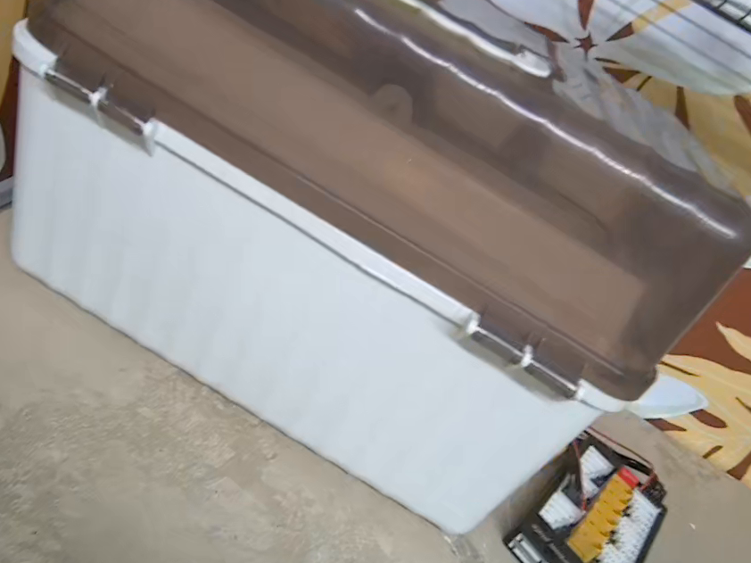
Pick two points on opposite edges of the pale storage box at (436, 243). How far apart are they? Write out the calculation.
Actual size ≈ 31.4 cm
Endpoints: (36, 1), (653, 375)
Size in pixels = √((653 − 36)² + (375 − 1)²) = 722 px
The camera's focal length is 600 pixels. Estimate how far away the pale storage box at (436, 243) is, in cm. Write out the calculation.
Distance from the camera = focal length × actual size / size in pixels = 600 × 31.4 / 722 = 26.1 cm
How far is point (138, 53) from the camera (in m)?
0.262
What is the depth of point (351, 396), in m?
0.311
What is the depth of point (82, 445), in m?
0.295
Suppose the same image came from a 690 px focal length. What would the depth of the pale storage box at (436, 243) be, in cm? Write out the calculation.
Distance from the camera = focal length × actual size / size in pixels = 690 × 31.4 / 722 = 30.0 cm
